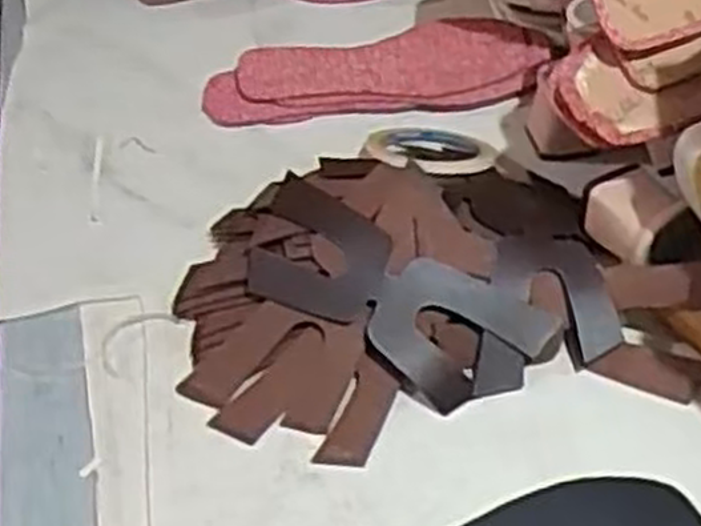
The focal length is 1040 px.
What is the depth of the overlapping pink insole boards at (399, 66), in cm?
87.7
